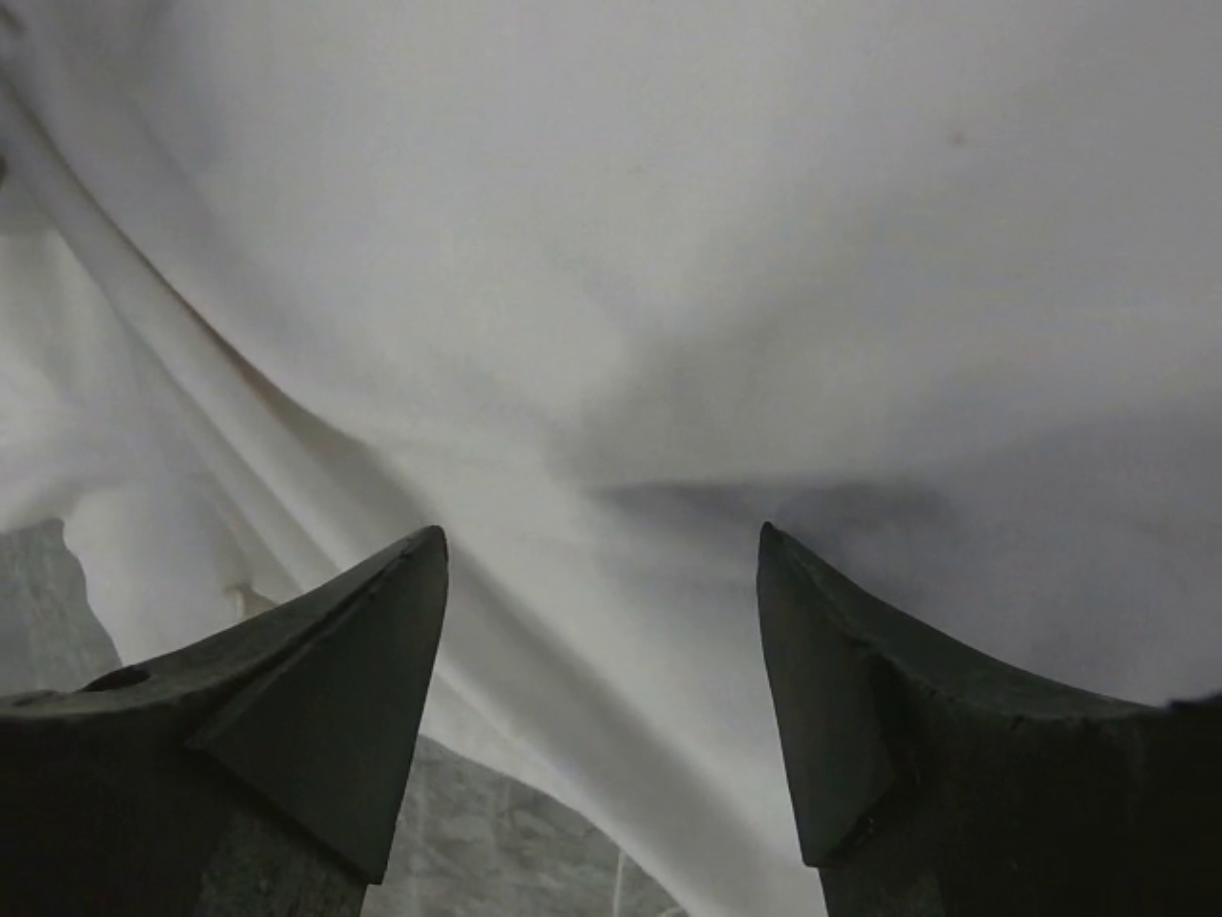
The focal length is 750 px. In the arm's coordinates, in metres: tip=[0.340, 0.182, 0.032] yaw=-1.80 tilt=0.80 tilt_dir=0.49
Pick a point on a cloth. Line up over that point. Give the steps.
Cloth: at (596, 287)
Spot straight below the gripper: (654, 517)
Gap right in the image ≈ -0.015 m
Gap up in the image ≈ 0.049 m
Image right, in the arm's axes = (cos(yaw), sin(yaw)) = (cos(-1.80), sin(-1.80)) = (-0.227, -0.974)
Image up, in the arm's axes = (-sin(yaw), cos(yaw)) = (0.974, -0.227)
Move = gap right · image right + gap up · image up = -0.015 · (-0.227, -0.974) + 0.049 · (0.974, -0.227) = (0.051, 0.003) m
Goal = tip + move = (0.340, 0.182) + (0.051, 0.003) = (0.391, 0.185) m
Length of the move = √(0.051² + 0.003²) = 0.051 m
Already lined up (within 0.02 m)? 0.051 ≥ 0.02, so no
